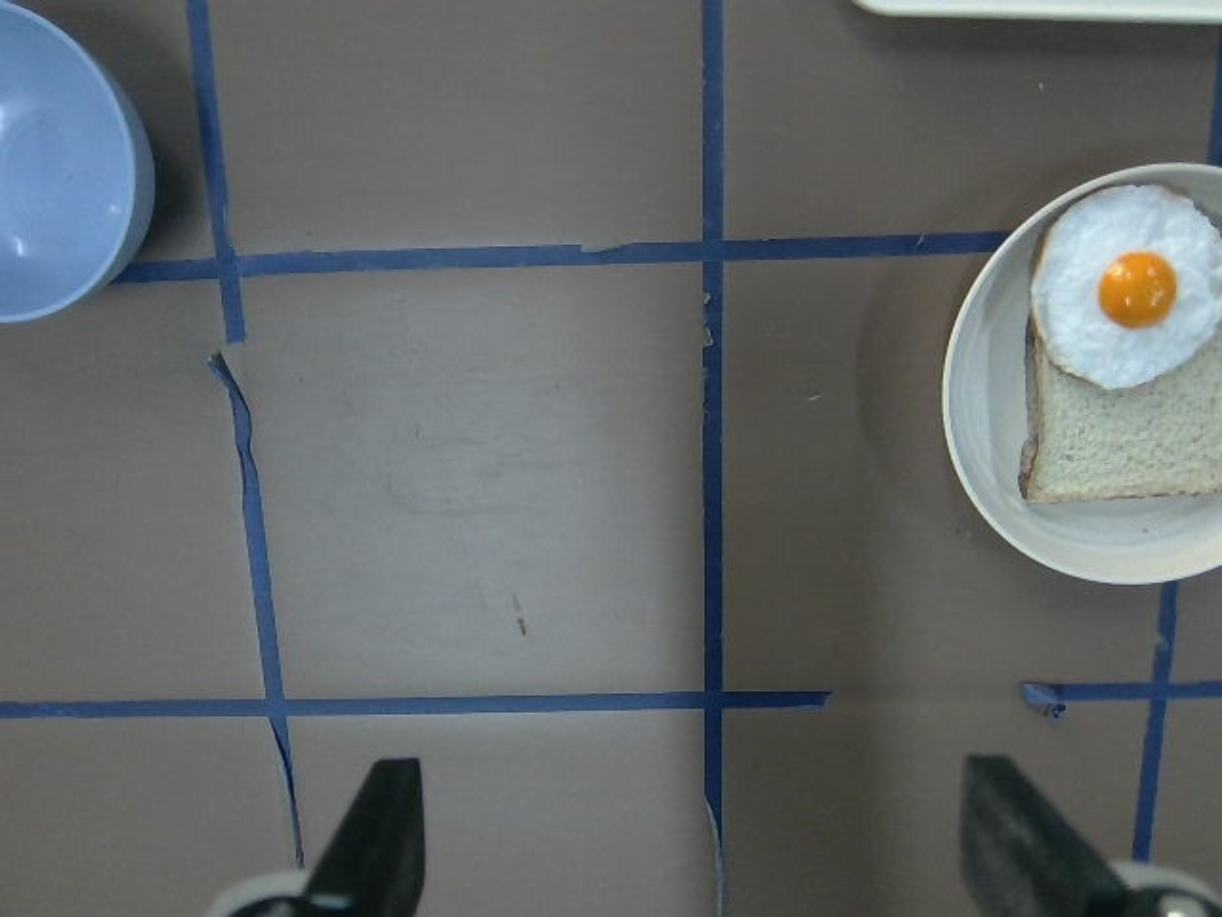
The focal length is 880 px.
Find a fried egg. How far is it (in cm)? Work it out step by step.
Position in the image: (1127, 281)
Edge pixels: (1126, 186), (1126, 386)
Apparent size = 386 - 186 = 200 px
Physical size ≈ 9.3 cm
Distance = focal length · physical size / apparent size = 880 · 9.3 / 200 = 40.9 cm
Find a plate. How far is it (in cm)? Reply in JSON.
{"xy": [1156, 539], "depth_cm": 45.4}
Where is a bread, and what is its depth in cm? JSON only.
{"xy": [1148, 440], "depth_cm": 43.4}
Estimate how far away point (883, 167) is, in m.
0.43
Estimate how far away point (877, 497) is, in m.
0.46
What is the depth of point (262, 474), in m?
0.47
